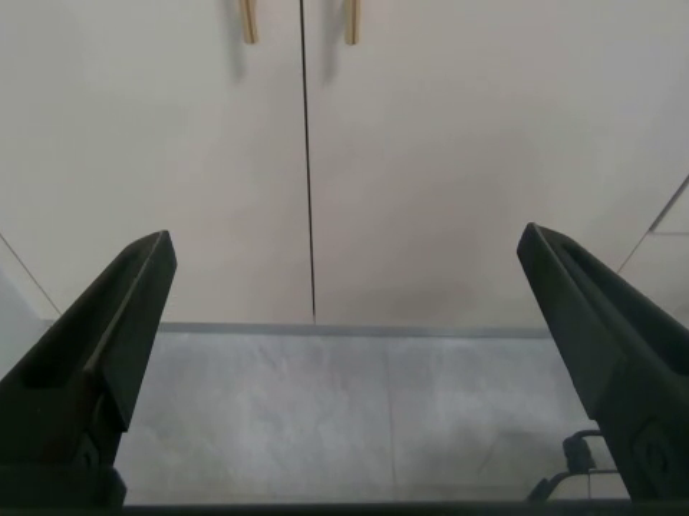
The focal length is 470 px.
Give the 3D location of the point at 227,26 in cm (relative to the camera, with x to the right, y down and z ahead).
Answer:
(-9.3, -18.3, 36.7)

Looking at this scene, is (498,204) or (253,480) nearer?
(498,204)

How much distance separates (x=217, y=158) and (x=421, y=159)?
20.2 centimetres

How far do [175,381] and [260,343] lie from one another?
0.478 ft

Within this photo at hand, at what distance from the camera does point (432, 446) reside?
0.695 m

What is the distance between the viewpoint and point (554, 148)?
478 mm

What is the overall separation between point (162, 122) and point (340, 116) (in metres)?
0.164

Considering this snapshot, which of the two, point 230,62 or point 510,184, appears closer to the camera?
point 230,62

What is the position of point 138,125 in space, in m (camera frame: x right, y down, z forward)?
(-0.192, -0.124, 0.428)

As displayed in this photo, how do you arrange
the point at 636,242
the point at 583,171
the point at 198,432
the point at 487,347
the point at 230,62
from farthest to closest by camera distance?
the point at 487,347 → the point at 198,432 → the point at 636,242 → the point at 583,171 → the point at 230,62

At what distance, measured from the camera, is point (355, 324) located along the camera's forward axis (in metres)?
0.697

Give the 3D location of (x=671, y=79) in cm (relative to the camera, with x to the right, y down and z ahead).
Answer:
(28.2, -15.5, 42.9)

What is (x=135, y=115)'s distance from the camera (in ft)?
1.379

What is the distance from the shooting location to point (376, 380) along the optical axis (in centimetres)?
75.4

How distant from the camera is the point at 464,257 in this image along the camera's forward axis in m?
0.595

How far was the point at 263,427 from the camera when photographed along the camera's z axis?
0.690m

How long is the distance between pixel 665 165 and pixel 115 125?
54.5 centimetres

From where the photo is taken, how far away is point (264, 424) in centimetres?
69.1

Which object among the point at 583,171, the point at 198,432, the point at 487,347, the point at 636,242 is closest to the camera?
the point at 583,171

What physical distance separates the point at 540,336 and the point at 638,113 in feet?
1.507

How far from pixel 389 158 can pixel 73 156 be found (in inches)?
12.29

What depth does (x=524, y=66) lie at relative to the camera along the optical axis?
0.409 metres

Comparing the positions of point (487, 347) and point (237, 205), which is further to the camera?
point (487, 347)
